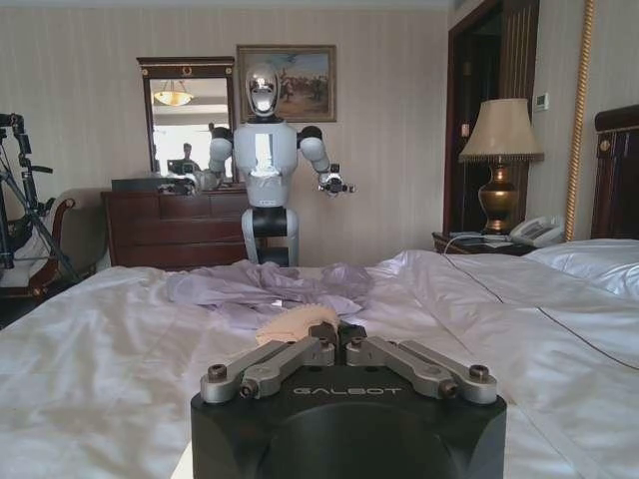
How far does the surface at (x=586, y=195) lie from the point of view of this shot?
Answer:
Roughly 1846 mm.
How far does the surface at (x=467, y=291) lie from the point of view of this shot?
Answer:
Roughly 979 mm.
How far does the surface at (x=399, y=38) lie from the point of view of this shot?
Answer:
Roughly 3260 mm.
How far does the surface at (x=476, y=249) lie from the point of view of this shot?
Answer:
Roughly 1856 mm.
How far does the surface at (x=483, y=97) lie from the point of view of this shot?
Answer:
Roughly 3250 mm.
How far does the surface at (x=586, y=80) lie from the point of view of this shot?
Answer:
Roughly 1824 mm.
